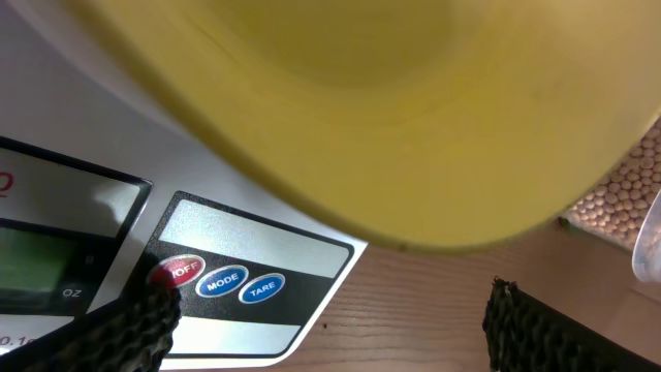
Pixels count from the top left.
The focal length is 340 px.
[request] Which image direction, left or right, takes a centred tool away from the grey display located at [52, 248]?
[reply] right
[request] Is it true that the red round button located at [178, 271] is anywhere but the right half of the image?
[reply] yes
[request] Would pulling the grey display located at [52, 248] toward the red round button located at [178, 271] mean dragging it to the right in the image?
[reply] yes
